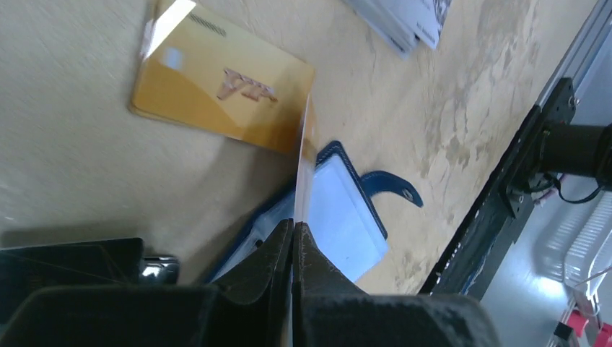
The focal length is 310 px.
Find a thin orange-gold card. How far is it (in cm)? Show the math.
Position in the image: (221, 84)
Opposite edges: (142, 52), (307, 94)
Span in pixels = √((307 − 142)² + (94 − 52)²) = 170 px
Actual span ≈ 8.6 cm
Depth = focal length × actual span ÷ span in pixels = 310 × 8.6 ÷ 170 = 15.7 cm
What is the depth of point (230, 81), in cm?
15.5
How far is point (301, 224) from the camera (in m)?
0.134
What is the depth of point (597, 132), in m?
0.355
